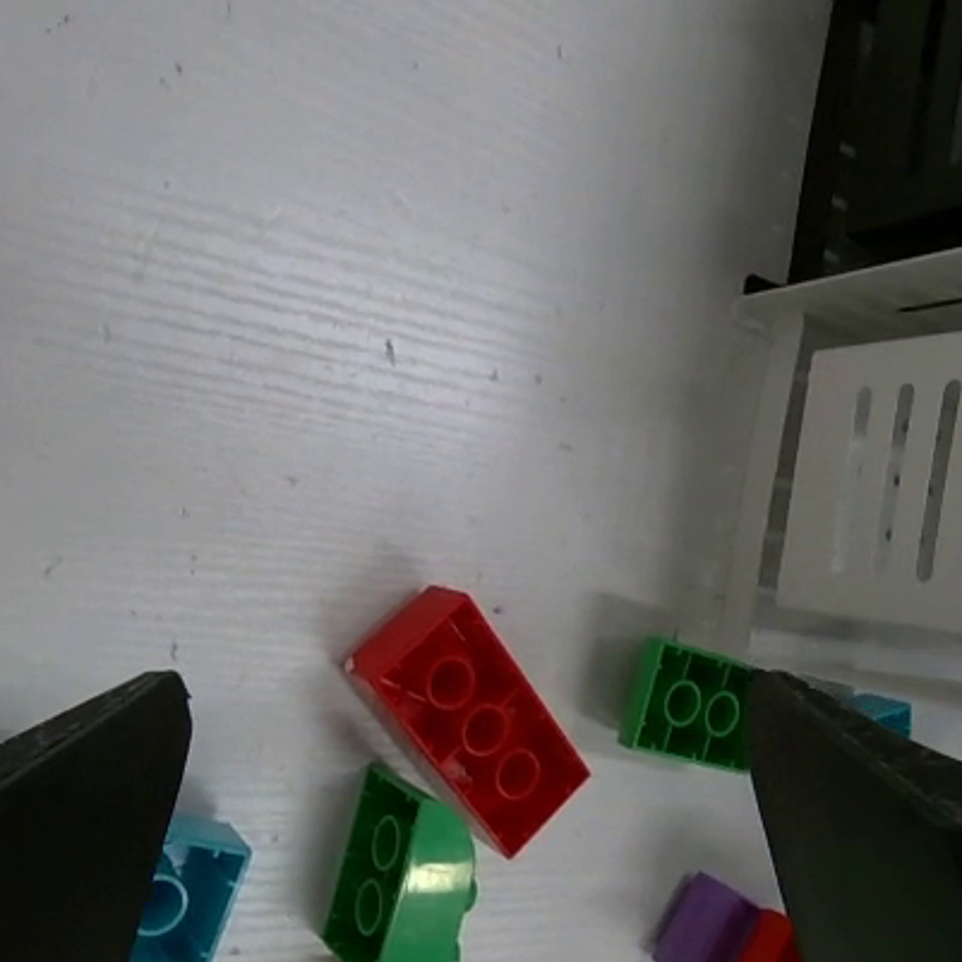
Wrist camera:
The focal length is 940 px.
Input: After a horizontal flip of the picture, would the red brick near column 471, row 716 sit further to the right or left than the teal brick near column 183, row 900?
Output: left
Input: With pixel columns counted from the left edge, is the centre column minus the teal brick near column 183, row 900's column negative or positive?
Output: positive
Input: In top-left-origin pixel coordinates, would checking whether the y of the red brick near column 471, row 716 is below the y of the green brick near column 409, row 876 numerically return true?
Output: yes
